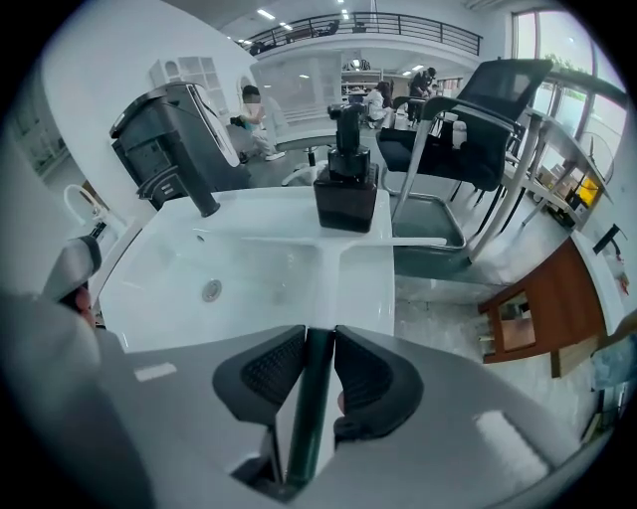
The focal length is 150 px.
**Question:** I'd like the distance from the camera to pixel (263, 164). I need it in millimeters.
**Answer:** 1635

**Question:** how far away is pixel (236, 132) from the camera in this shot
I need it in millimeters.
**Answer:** 1694

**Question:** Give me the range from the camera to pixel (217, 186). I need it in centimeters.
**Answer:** 88.3

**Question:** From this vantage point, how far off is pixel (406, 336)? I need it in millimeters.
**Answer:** 706

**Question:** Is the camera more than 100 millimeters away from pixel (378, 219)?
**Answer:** yes

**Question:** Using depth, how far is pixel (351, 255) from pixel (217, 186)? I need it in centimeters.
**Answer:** 113.9

